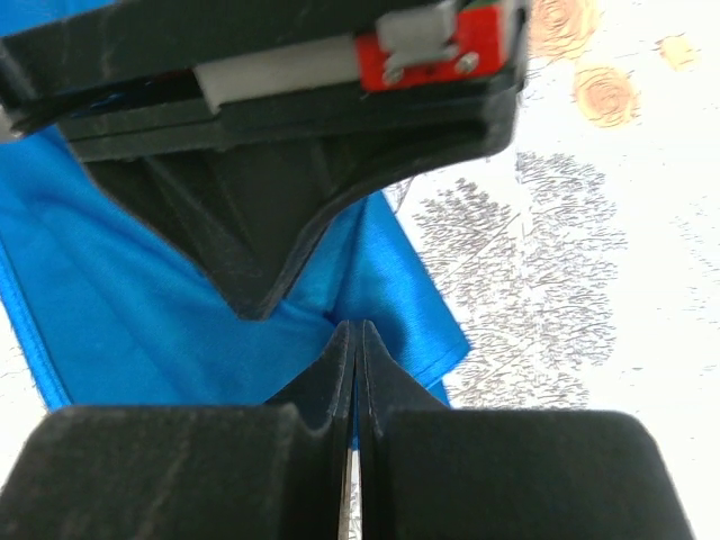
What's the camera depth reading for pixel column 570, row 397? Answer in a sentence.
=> The depth is 173 millimeters.
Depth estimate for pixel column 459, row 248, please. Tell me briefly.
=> Maybe 178 millimeters.
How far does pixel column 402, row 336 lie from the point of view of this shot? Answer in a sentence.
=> I'd say 159 millimeters.
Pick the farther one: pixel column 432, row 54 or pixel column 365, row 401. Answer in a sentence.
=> It would be pixel column 365, row 401.
